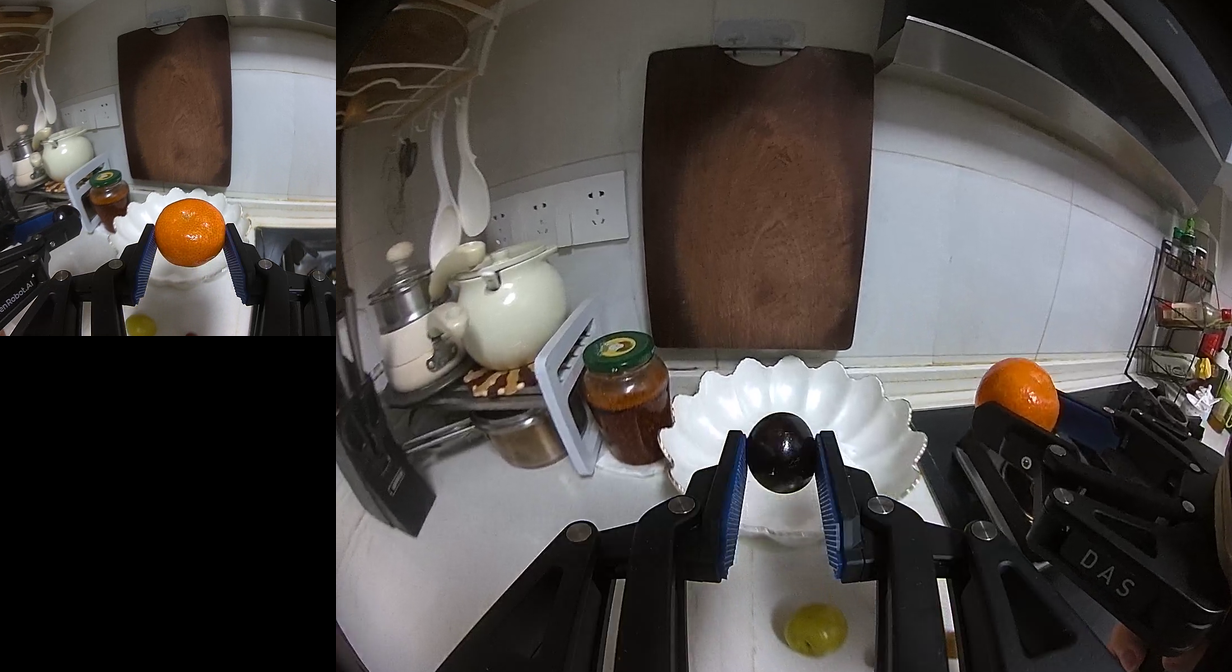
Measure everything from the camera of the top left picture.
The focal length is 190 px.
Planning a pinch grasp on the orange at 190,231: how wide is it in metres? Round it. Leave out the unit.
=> 0.04
